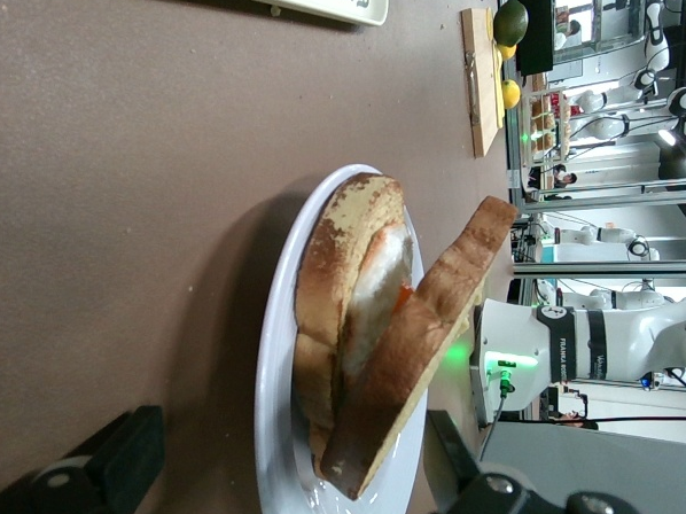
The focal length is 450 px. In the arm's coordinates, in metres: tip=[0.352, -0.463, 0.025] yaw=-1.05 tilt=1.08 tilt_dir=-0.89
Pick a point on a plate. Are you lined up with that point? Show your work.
Plate: pixel (299, 504)
Going straight down, the gripper lands at: (284, 432)
Error right in the picture ~ 0.019 m
Error up in the picture ~ -0.036 m
Picture right, in the arm's axes = (cos(yaw), sin(yaw)) = (cos(-1.05), sin(-1.05)) = (0.498, -0.867)
Picture up, in the arm's axes = (-sin(yaw), cos(yaw)) = (0.867, 0.498)
Move = error right * picture right + error up * picture up = 0.019 * (0.498, -0.867) + (-0.036) * (0.867, 0.498) = (-0.022, -0.034) m
Target = tip + move = (0.352, -0.463) + (-0.022, -0.034) = (0.330, -0.497) m
Distance to move = sqrt((-0.022)**2 + (-0.034)**2) = 0.040 m
Lined up (within 0.02 m)? 0.040 >= 0.02, so no
